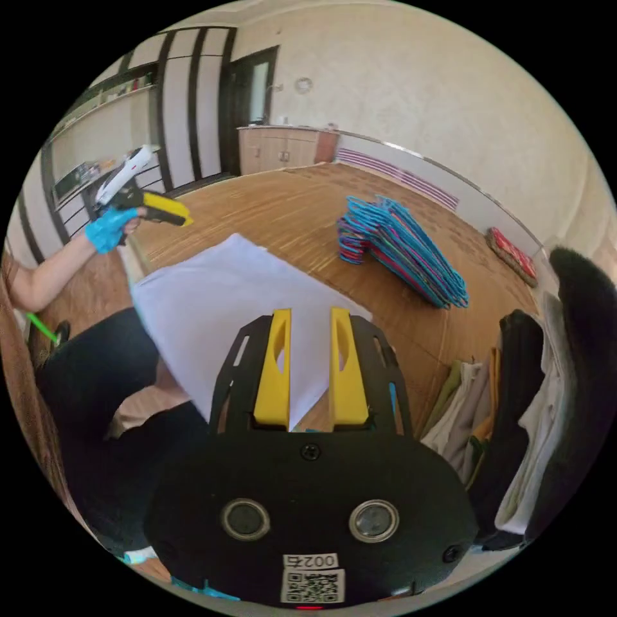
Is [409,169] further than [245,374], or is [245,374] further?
[409,169]

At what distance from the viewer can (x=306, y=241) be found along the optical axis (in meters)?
0.516

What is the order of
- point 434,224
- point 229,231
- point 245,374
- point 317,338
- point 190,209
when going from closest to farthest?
point 245,374, point 317,338, point 229,231, point 190,209, point 434,224

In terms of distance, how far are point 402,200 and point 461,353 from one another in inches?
45.70

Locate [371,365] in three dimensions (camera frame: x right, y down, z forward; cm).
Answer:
(2.9, 2.4, 7.9)

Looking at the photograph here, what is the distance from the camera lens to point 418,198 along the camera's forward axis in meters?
1.222

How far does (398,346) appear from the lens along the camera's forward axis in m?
0.357

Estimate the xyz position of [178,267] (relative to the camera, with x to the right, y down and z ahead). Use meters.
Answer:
(-0.310, -0.108, 0.352)

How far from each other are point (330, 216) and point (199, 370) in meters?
0.677

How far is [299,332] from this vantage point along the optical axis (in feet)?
0.985

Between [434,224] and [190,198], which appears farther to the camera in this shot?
[434,224]

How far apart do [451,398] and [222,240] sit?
0.689m

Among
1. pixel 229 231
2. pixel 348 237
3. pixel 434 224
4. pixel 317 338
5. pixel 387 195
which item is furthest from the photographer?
pixel 387 195

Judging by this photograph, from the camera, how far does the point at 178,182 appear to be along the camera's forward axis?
6.526 ft

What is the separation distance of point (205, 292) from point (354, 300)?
319 mm

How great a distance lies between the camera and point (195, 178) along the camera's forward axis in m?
2.194

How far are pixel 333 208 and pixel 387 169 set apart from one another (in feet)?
4.497

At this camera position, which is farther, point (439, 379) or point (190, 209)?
point (190, 209)

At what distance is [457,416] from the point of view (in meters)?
0.215

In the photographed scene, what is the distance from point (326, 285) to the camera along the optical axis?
42.2cm

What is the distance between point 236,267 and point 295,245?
0.640ft

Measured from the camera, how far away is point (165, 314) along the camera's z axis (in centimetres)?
27.4

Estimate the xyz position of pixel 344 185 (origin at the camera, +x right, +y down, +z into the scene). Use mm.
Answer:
(228, -837, 1004)
